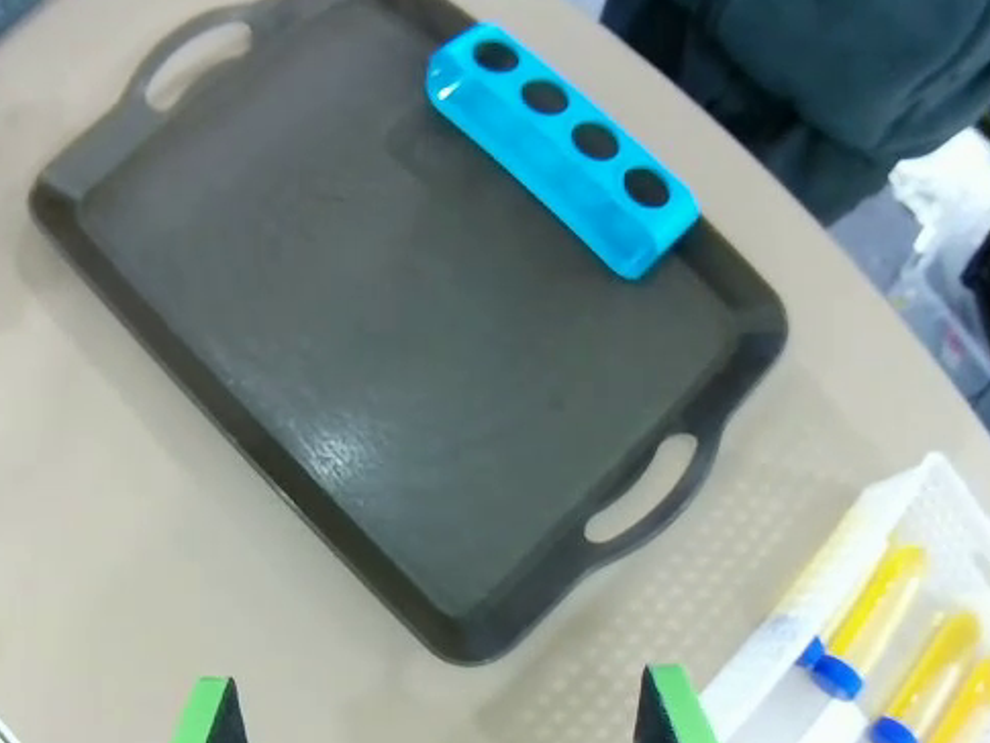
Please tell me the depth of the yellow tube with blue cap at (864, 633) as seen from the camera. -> ~0.382 metres
